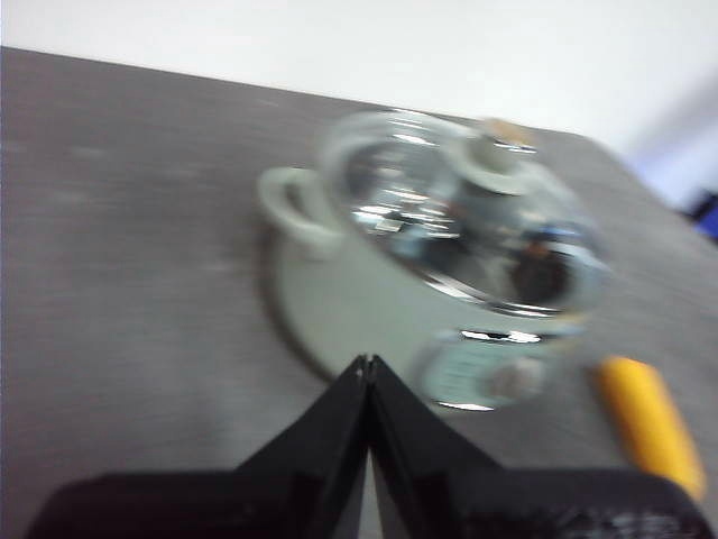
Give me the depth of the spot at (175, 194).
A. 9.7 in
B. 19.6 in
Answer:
B
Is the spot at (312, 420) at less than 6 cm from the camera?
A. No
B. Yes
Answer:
A
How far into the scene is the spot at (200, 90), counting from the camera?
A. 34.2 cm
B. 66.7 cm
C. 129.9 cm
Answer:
B
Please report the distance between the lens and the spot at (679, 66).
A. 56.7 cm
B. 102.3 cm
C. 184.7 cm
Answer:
B
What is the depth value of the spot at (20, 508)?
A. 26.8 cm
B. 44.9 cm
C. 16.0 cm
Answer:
A
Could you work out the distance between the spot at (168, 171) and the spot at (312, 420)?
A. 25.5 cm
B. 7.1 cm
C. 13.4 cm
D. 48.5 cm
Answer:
D
